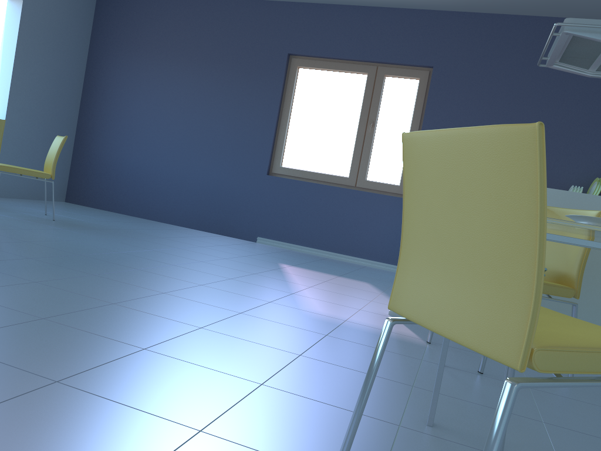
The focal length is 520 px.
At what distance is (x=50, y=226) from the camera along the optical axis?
12.6 feet

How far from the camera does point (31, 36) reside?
533cm

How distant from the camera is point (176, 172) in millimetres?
5729

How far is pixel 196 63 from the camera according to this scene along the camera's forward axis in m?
5.66

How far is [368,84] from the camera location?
5.13 m

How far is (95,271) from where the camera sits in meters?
2.56

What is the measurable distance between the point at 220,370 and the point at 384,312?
152cm

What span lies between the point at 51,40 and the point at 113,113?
37.5 inches

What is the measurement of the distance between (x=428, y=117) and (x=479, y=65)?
634mm

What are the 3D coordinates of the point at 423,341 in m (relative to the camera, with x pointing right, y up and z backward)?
(0.55, -0.52, -2.33)

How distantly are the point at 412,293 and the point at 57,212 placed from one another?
466cm

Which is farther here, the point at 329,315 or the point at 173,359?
the point at 329,315

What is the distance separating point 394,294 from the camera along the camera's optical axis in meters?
1.09

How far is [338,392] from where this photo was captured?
4.92 ft

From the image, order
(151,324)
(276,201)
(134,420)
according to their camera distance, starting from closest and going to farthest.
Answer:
(134,420), (151,324), (276,201)

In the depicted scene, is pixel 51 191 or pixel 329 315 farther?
pixel 51 191

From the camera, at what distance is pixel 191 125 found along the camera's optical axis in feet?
18.6

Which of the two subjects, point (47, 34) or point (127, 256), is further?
point (47, 34)

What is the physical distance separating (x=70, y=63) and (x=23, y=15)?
748 millimetres

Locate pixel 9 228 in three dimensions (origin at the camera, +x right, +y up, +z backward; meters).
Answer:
(-1.93, -0.02, -3.44)

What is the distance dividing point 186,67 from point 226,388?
494 centimetres

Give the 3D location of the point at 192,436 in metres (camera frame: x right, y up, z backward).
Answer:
(-0.23, -0.44, -1.09)

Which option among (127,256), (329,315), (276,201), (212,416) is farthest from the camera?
(276,201)
